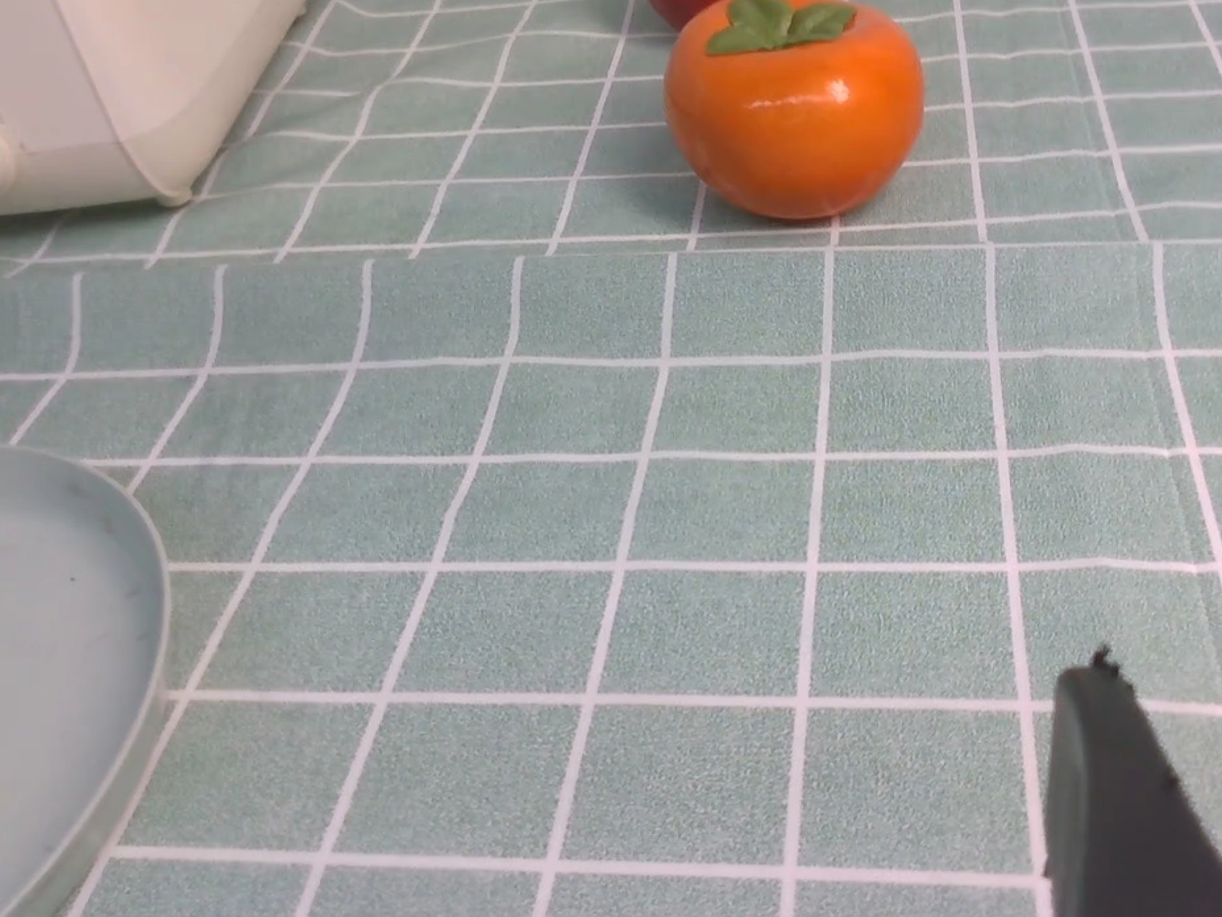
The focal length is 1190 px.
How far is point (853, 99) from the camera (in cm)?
36.4
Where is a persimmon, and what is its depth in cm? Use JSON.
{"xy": [796, 65], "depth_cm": 36.5}
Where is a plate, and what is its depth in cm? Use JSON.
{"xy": [29, 559], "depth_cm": 30.8}
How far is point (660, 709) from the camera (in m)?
0.263
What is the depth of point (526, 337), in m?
0.361
